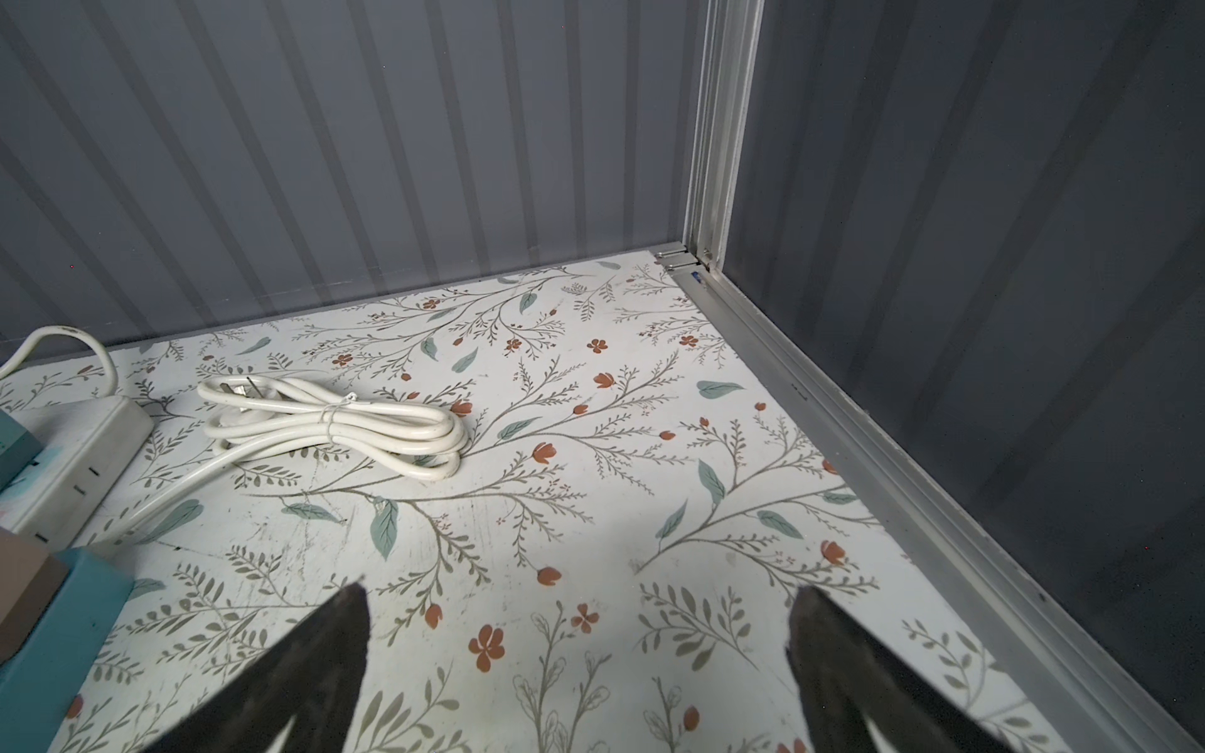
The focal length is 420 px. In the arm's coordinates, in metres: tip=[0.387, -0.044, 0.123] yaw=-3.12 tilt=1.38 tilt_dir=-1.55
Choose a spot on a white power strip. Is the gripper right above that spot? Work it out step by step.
White power strip: at (90, 435)
Where the gripper would land: (588, 750)
Offset right in the picture ≈ -0.305 m
Offset up in the picture ≈ 0.143 m
Picture right, in the arm's axes = (cos(yaw), sin(yaw)) = (cos(-3.12), sin(-3.12)) = (-1.000, -0.022)
Picture up, in the arm's axes = (-sin(yaw), cos(yaw)) = (0.022, -1.000)
Move = offset right × picture right + offset up × picture up = -0.305 × (-1.000, -0.022) + 0.143 × (0.022, -1.000) = (0.308, -0.136) m
Goal = tip + move = (0.387, -0.044) + (0.308, -0.136) = (0.695, -0.180) m
Distance to move = √(0.308² + (-0.136)²) = 0.337 m
Lined up (within 0.02 m)? 0.337 ≥ 0.02, so no
